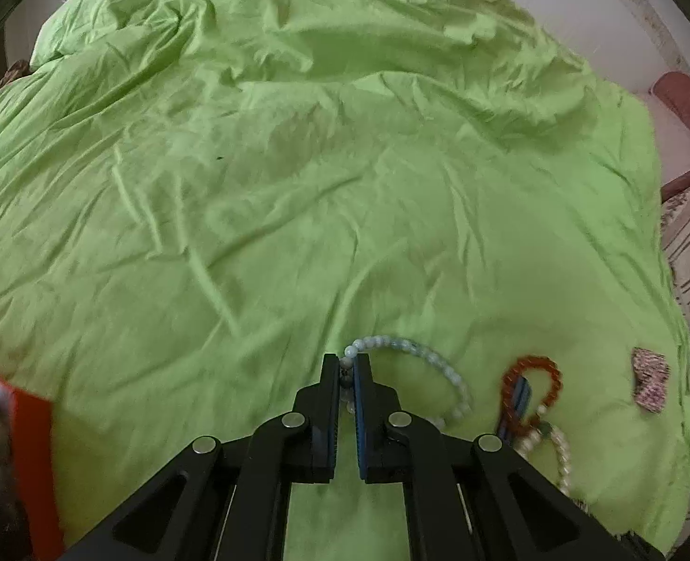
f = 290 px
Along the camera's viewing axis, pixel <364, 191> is 18.2 cm out.
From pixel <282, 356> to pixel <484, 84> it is 32.0 cm.
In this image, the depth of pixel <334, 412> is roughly 8.5 cm.
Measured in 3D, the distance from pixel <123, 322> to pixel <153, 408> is 4.4 cm.
